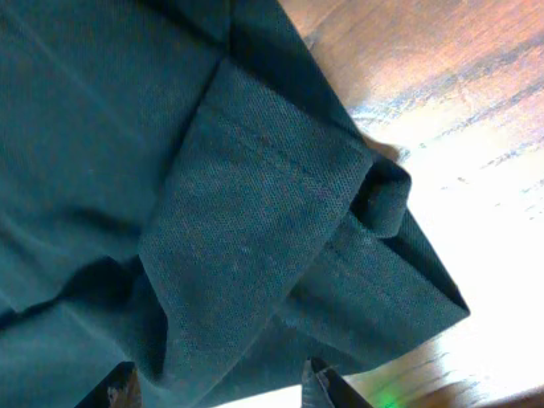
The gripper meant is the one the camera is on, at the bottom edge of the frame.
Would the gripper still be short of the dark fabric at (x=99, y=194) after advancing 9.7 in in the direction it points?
No.
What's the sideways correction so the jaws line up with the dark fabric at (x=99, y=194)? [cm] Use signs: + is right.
-5.3
